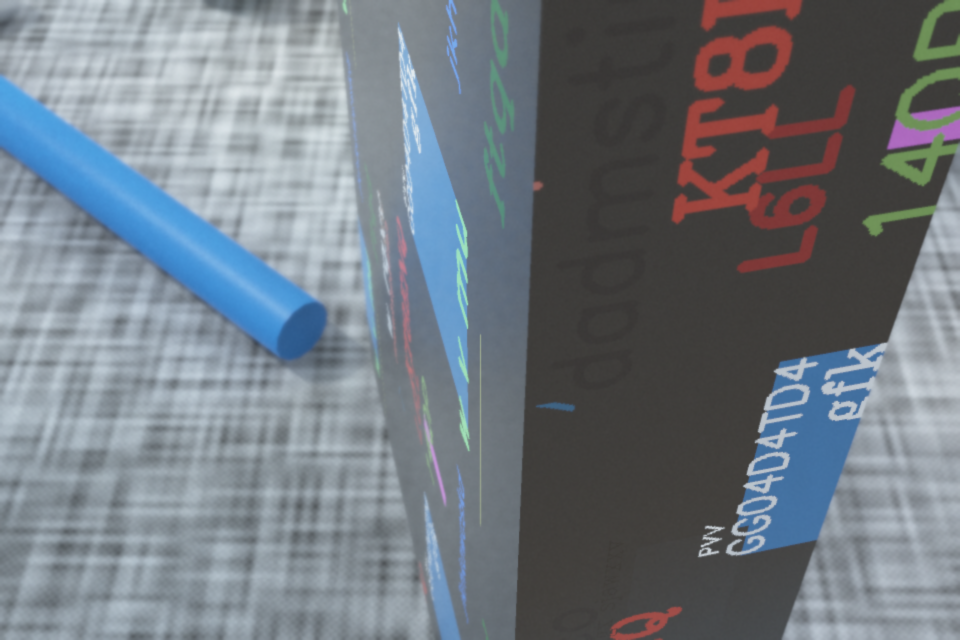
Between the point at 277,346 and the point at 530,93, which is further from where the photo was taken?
the point at 277,346

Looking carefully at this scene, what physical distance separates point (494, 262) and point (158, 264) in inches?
13.44

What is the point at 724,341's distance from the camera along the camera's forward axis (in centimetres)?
16.4

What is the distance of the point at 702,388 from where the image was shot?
171 mm

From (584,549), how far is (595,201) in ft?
0.239

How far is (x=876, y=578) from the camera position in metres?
0.400

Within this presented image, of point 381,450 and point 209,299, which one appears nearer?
point 381,450

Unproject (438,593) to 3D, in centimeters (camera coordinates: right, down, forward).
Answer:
(-1.1, 7.5, 34.3)

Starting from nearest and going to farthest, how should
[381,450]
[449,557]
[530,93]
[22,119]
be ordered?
[530,93] → [449,557] → [381,450] → [22,119]

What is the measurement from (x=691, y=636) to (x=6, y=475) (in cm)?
28.6

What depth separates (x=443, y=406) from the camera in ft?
0.842

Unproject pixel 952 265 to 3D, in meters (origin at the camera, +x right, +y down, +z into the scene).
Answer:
(0.189, -0.022, 0.498)

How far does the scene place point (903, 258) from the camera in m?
0.160

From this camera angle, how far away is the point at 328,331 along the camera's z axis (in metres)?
0.473

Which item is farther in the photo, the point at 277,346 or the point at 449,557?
the point at 277,346

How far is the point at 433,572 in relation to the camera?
0.347m

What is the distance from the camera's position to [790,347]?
0.168 meters

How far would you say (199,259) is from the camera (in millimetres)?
466

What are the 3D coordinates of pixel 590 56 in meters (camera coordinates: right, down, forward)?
(0.011, -0.027, 0.126)

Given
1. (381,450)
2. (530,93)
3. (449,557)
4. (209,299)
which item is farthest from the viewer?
(209,299)

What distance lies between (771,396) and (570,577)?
0.153 feet

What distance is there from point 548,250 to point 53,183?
0.417 meters

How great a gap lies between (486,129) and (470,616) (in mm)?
144
